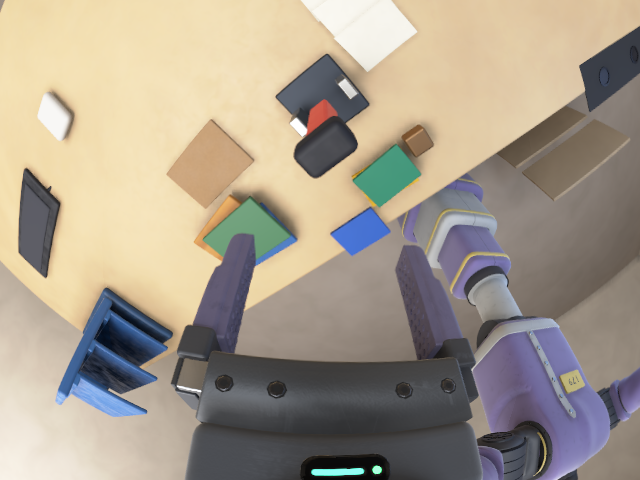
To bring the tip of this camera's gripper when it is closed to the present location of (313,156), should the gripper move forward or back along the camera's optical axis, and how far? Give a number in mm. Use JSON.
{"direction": "forward", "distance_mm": 104}

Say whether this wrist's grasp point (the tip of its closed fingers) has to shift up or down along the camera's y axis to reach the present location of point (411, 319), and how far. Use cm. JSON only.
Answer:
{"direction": "down", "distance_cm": 2.7}

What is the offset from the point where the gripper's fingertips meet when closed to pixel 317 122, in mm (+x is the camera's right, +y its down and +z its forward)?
(-7, -128, 141)

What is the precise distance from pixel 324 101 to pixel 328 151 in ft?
0.535

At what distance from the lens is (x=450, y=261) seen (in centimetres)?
69.1

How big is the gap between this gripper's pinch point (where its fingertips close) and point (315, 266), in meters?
0.618

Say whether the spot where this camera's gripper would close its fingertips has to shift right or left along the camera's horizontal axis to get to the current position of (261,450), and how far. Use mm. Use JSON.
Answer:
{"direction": "left", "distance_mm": 16}

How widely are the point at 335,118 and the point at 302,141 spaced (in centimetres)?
3.7

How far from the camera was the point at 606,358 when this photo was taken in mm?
1561

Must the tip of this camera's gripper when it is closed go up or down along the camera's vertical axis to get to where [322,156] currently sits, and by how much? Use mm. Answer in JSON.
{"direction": "up", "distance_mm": 79}

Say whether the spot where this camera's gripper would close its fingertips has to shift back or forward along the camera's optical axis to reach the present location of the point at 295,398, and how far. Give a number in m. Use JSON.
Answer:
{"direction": "back", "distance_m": 0.073}

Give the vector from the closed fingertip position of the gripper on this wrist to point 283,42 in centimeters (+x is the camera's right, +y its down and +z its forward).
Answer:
(-7.0, -36.4, 28.1)

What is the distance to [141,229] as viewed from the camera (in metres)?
0.668

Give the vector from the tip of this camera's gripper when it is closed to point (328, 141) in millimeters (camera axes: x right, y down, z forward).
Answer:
(3, -90, 95)

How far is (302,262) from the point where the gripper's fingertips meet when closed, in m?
0.610

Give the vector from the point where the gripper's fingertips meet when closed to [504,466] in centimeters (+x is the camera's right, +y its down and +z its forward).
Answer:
(24.5, 29.9, 9.4)

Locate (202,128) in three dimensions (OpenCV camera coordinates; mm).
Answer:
(-242, -230, 504)

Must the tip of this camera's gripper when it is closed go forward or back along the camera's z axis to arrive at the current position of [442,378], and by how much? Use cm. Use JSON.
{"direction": "back", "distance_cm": 6.7}

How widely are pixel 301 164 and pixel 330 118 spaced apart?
0.050 metres

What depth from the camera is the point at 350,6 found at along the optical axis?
1.193 ft
